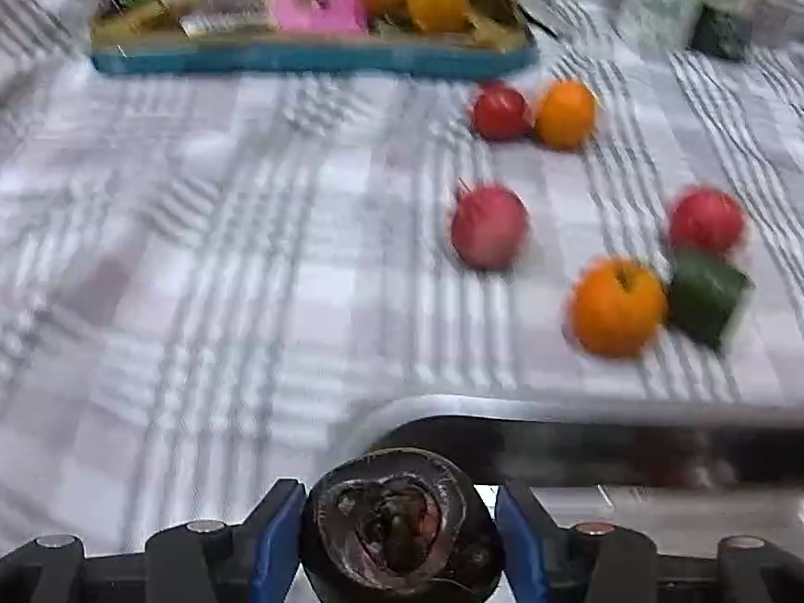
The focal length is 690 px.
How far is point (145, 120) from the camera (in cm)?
37.6
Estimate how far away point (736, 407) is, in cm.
25.6
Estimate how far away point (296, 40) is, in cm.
40.1
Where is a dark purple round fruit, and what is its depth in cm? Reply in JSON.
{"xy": [399, 537], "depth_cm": 13.2}
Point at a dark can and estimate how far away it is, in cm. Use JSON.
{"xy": [725, 8], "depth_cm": 49.1}
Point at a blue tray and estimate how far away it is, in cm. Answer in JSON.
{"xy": [306, 58], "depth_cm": 40.9}
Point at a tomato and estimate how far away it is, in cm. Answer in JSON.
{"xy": [499, 110], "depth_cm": 37.3}
